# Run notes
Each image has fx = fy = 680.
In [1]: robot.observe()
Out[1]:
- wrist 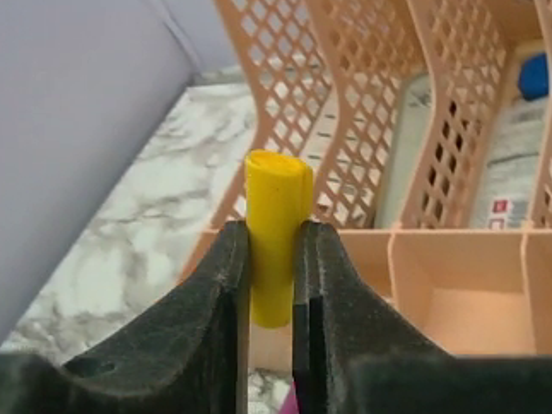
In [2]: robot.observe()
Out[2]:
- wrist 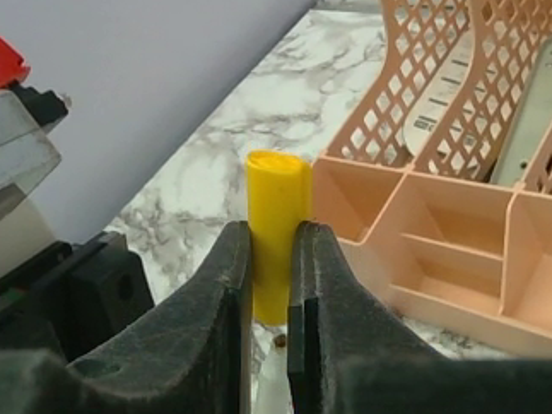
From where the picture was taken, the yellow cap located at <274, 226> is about 13.6 cm away.
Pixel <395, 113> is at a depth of 56.7 cm.
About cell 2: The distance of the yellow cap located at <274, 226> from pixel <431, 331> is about 35.7 cm.
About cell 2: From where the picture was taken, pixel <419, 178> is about 44.3 cm away.
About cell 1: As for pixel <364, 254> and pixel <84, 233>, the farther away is pixel <84, 233>.
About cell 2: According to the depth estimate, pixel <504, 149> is 47.6 cm from the camera.
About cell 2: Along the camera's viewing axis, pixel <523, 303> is 41.3 cm out.
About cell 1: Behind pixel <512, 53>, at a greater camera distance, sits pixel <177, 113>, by 29.6 cm.
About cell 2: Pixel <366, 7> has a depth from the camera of 80.8 cm.
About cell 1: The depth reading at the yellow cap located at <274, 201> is 13.8 cm.
